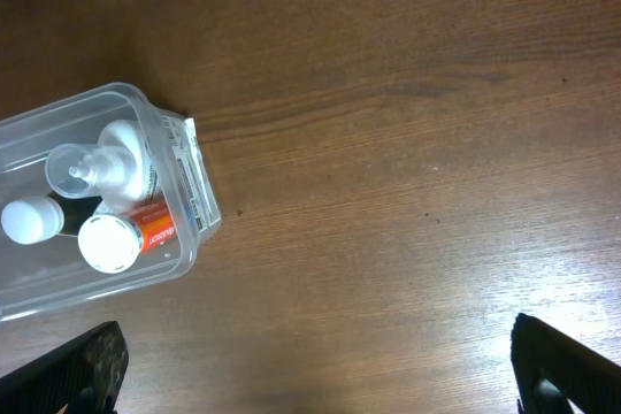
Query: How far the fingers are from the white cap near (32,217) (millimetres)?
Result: 228 millimeters
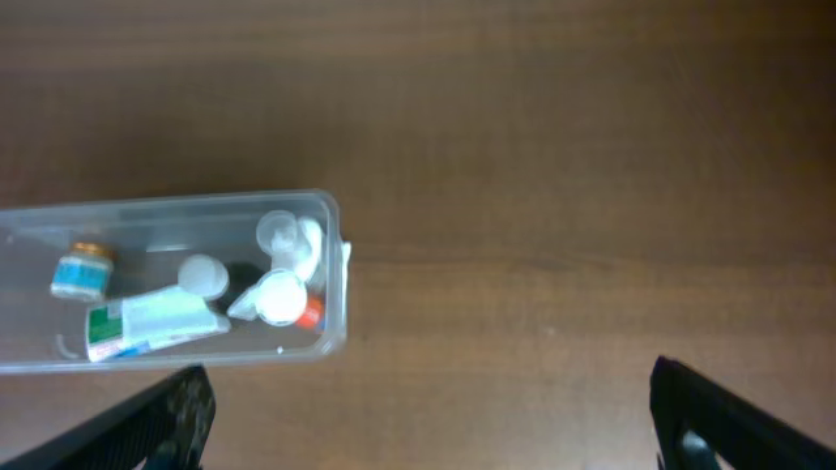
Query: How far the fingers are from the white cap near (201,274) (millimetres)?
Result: 267 millimeters
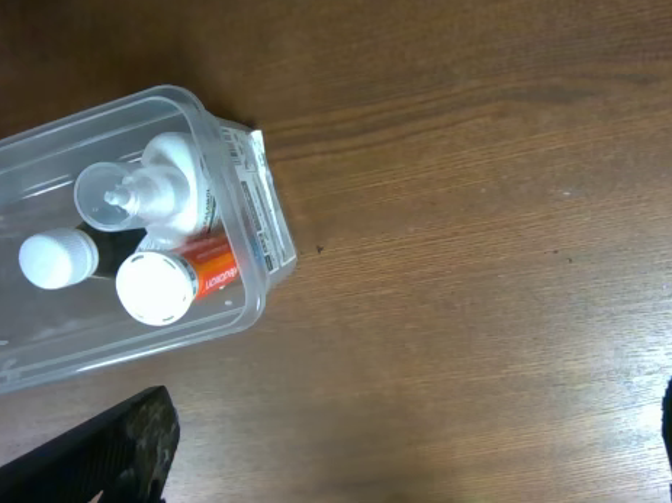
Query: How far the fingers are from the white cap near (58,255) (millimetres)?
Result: 228 millimeters
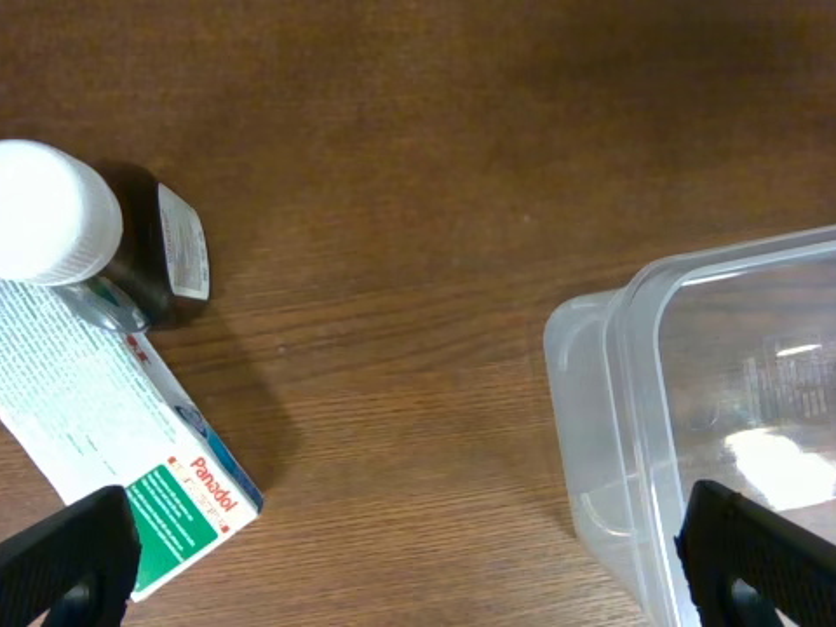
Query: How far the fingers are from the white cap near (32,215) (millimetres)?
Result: 99 millimeters
